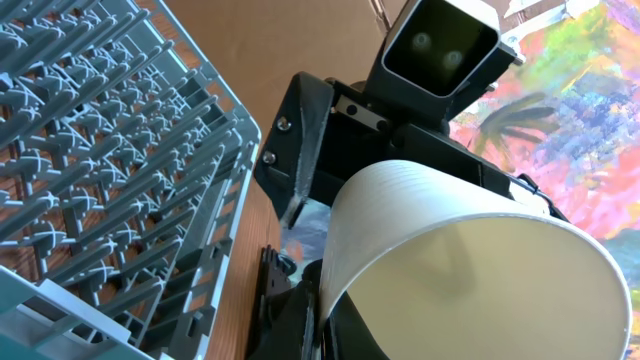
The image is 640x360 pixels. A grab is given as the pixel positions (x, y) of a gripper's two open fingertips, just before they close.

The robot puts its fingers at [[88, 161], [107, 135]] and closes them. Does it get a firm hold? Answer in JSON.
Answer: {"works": true}

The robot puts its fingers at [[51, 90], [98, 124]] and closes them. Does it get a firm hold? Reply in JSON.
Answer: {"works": false, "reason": "misses"}

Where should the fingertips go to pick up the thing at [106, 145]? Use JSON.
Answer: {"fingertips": [[79, 134], [121, 165]]}

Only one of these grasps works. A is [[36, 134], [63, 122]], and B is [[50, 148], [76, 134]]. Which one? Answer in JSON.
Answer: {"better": "B", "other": "slips"}

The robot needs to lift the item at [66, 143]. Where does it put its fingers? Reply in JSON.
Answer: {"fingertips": [[47, 124], [83, 156]]}

